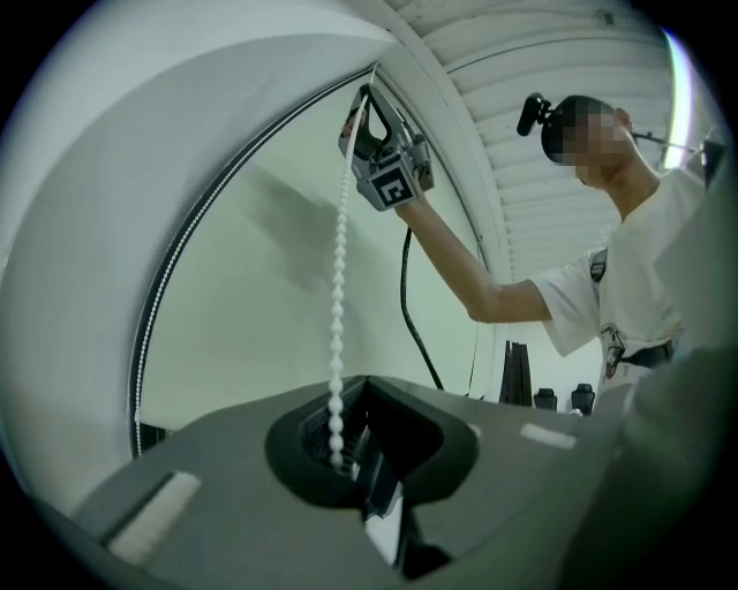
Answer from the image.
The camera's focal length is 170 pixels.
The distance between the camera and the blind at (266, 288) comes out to 231 mm.
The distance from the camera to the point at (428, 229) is 281 mm.
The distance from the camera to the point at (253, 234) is 217 mm.
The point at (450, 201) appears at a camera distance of 930 mm.
